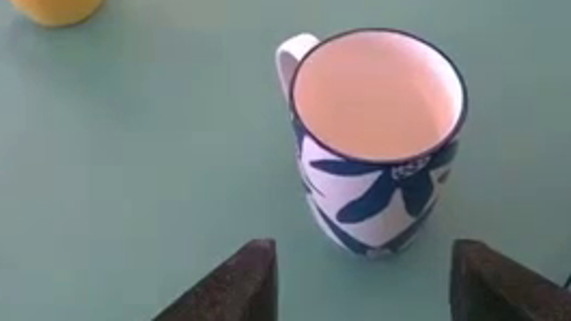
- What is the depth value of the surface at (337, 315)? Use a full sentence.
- The camera sees the surface at (337, 315) at a depth of 37.6 centimetres.
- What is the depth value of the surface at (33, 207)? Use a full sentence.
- The camera sees the surface at (33, 207) at a depth of 42.7 centimetres.
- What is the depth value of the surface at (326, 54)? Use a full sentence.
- The camera sees the surface at (326, 54) at a depth of 34.5 centimetres.
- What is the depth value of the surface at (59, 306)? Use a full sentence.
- The camera sees the surface at (59, 306) at a depth of 38.8 centimetres.
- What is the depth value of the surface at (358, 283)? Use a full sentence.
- The camera sees the surface at (358, 283) at a depth of 38.7 centimetres.
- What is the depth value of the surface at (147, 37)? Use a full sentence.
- The camera sees the surface at (147, 37) at a depth of 50.6 centimetres.
